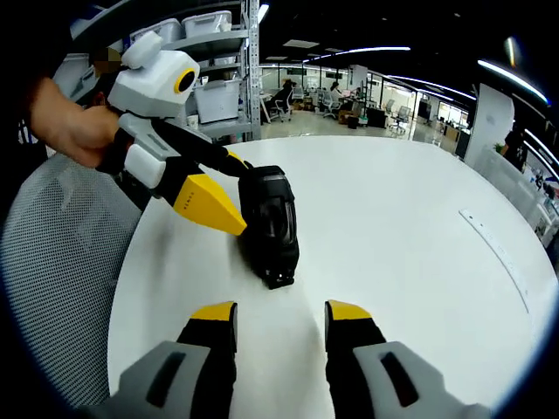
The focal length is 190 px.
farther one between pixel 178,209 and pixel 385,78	pixel 385,78
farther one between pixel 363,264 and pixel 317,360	pixel 363,264
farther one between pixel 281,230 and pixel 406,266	pixel 406,266
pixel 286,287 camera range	16.3 cm
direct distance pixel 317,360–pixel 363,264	11.0 cm
